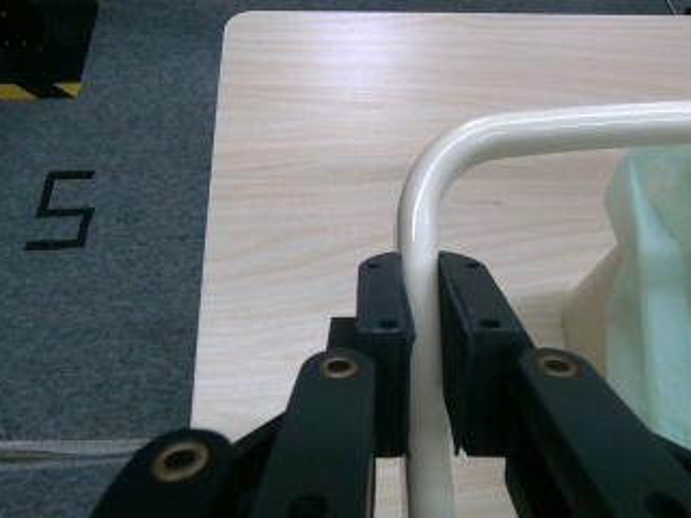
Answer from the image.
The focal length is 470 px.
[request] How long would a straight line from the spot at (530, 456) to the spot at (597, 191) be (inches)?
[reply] 12.8 inches.
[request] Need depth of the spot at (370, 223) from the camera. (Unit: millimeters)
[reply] 322 millimeters.
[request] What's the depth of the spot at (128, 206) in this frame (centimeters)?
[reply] 106.7 centimeters.
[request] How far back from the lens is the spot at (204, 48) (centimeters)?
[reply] 128.7 centimeters.
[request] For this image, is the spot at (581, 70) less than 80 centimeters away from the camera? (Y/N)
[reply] Y.
